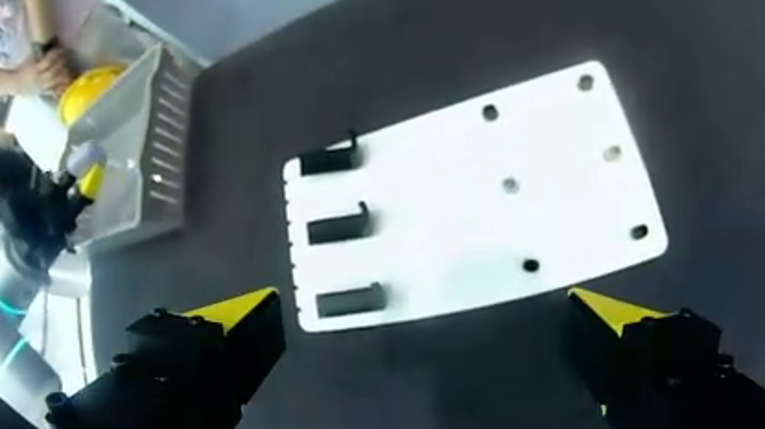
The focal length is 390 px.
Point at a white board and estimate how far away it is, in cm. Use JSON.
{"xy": [483, 192], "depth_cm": 28.8}
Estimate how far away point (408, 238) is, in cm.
29.5
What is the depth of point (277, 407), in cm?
28.6
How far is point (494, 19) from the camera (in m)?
0.337
